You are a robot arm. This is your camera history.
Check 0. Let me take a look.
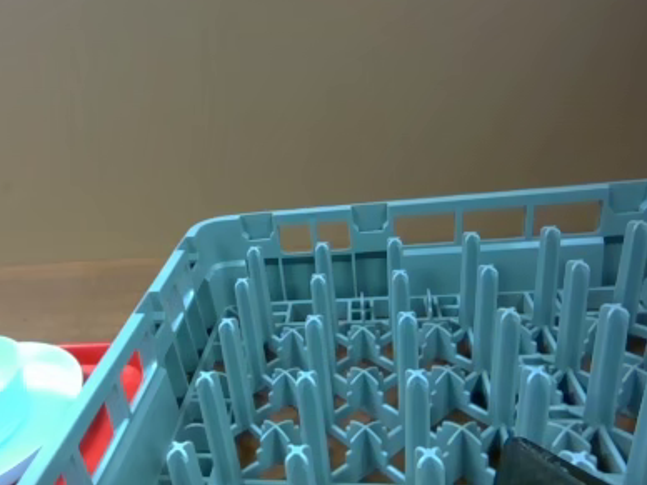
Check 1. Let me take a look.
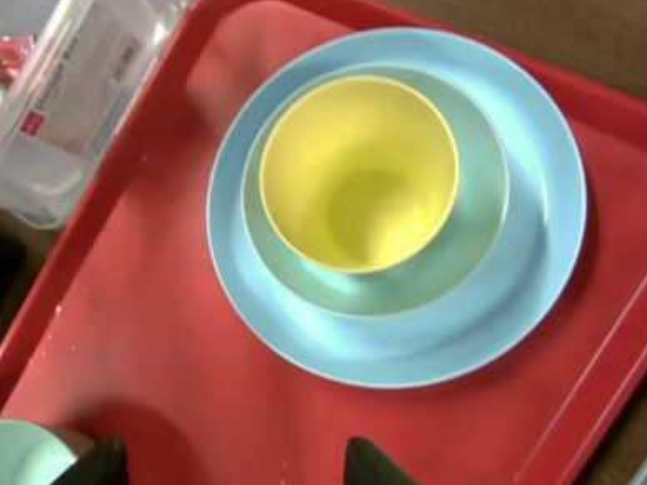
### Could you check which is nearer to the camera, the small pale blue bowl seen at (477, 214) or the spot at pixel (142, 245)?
the small pale blue bowl seen at (477, 214)

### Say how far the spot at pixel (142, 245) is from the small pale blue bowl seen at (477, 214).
19.3 centimetres

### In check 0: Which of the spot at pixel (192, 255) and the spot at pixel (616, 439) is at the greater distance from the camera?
the spot at pixel (192, 255)

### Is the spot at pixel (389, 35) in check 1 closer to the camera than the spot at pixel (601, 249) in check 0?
yes

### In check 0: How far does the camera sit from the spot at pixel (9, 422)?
33.0 centimetres

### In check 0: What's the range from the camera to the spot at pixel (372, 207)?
46.2 centimetres

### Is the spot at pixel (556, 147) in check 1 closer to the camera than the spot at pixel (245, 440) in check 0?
yes

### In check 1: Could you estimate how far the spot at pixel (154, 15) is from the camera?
30.2 centimetres

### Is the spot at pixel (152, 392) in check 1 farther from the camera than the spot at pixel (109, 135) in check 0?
no

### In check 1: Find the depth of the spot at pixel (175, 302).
31.4 centimetres

